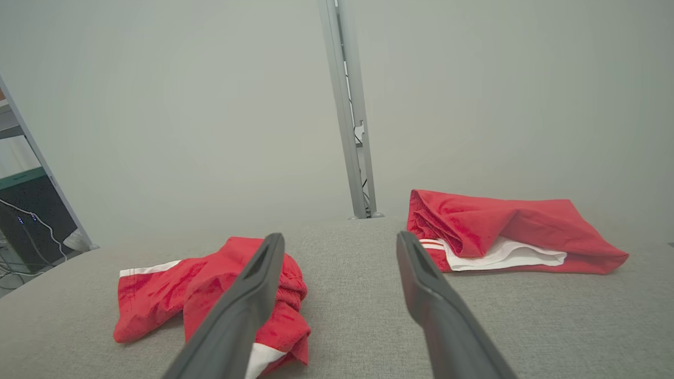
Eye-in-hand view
How far is the surface at [528, 76] from me, looking through this camera? (Unit: cm) A rough figure will do. Answer in JSON. Answer: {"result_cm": 64}
Calculate the distance from the surface at [571, 362] to the surface at [528, 76]. (Unit: cm) A rough figure will do. Answer in JSON. Answer: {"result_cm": 65}
How far from the camera would you say the surface at [77, 132] is? (Unit: cm) A rough figure will do. Answer in JSON. Answer: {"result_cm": 83}
